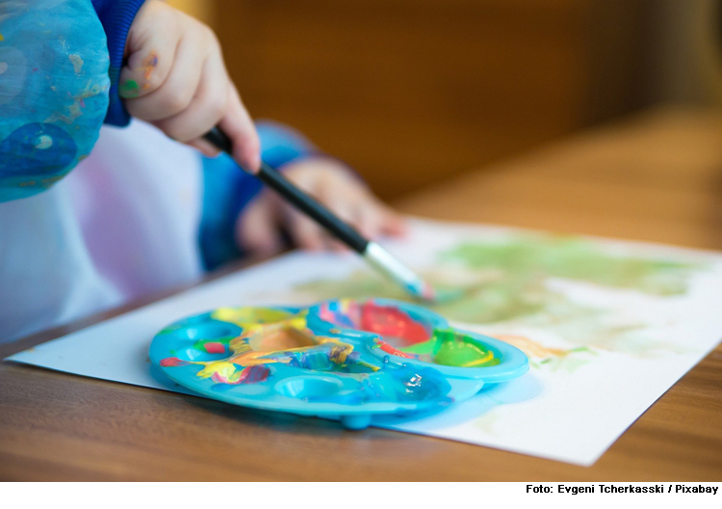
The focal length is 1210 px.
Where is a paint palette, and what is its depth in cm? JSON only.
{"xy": [334, 360], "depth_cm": 48.0}
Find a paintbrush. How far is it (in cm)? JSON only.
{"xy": [334, 224], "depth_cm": 61.0}
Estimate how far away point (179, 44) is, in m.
0.513
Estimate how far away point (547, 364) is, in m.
0.512
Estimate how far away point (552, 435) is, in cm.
45.3
